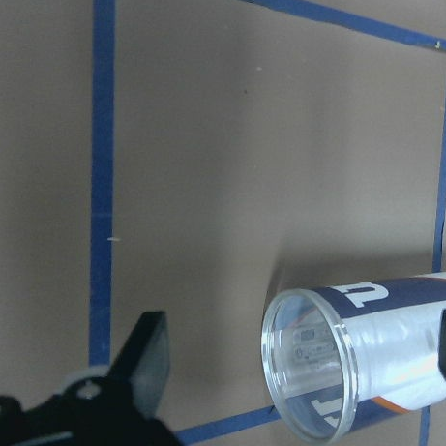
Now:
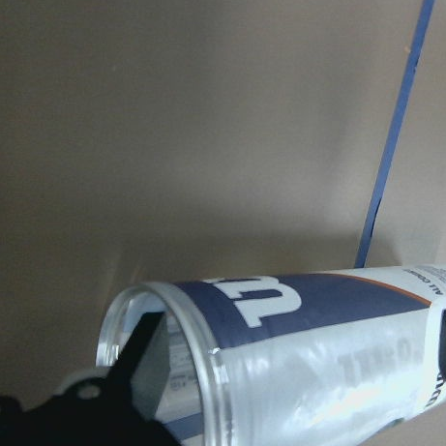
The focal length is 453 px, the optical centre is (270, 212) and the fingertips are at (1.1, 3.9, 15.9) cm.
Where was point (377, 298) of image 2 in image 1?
[445, 289]
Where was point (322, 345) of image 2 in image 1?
[406, 317]
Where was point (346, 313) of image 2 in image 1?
[422, 298]
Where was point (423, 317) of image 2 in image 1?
out of view
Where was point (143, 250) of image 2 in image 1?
[283, 270]
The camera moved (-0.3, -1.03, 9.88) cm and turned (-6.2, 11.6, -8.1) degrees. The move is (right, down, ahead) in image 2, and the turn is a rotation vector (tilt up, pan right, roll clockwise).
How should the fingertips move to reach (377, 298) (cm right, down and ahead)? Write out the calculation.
In image 1: (445, 289)
Lens distortion: small
Corrected for the turn = (445, 289) rotated by (6.2, -11.6, 8.1) degrees = (336, 253)
Parallax in y = 253 - 298 = -45 px
Pixels from centre = 253 - 212 = 41 px
Depth = (focal length * move down - pixels from centre * move ahead) / parallax = (453 * (-1.03) - 41 * 9.88) / (-45) = (-466.59 - 405.08) / (-45) = -871.67 / (-45) = 19.4 cm
Right of the camera = (x - centre x) * depth / focal length = (377 - 270) * 19.4 / 453 = 4.6 cm
Down from the camera = (y - centre y) * depth / focal length = (298 - 212) * 19.4 / 453 = 3.7 cm
From the fingertips = (right, down, depth) - fingertips = (4.6, 3.7, 19.4) - (1.1, 3.9, 15.9) = (3.5, -0.2, 3.5) cm
Is that point where the fingertips would close? no
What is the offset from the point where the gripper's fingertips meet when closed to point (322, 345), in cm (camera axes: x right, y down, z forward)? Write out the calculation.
In image 1: (406, 317)
Lens distortion: small
Corrected for the turn = (406, 317) rotated by (6.2, -11.6, 8.1) degrees = (297, 274)
Parallax in y = 274 - 345 = -71 px
Pixels from centre = 274 - 212 = 62 px
Depth = (focal length * move down - pixels from centre * move ahead) / parallax = (453 * (-1.03) - 62 * 9.88) / (-71) = (-466.59 - 612.56) / (-71) = -1079.15 / (-71) = 15.2 cm
Right of the camera = (x - centre x) * depth / focal length = (322 - 270) * 15.2 / 453 = 1.7 cm
Down from the camera = (y - centre y) * depth / focal length = (345 - 212) * 15.2 / 453 = 4.5 cm
From the fingertips = (right, down, depth) - fingertips = (1.7, 4.5, 15.2) - (1.1, 3.9, 15.9) = (0.6, 0.6, -0.7) cm
Is that point where the fingertips would close? yes
